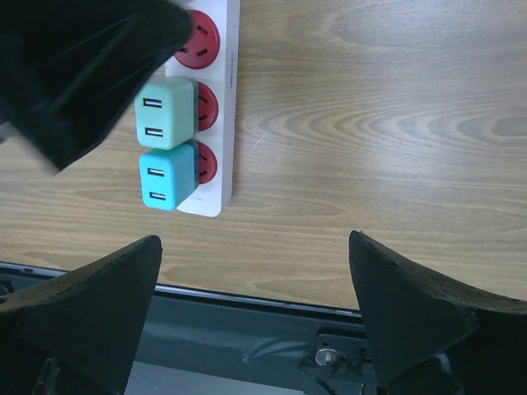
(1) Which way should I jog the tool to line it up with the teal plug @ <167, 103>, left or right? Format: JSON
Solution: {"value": "left"}
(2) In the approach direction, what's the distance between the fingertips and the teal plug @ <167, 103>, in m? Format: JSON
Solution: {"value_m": 0.089}
